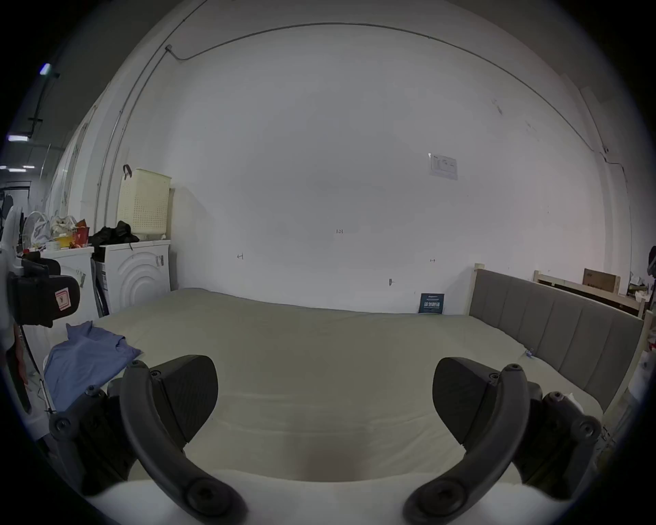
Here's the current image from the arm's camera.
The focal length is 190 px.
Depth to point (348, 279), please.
46.0 inches
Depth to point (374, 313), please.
42.8 inches
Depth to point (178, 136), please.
44.3 inches
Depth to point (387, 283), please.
45.5 inches
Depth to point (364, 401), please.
16.4 inches
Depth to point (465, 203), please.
41.6 inches
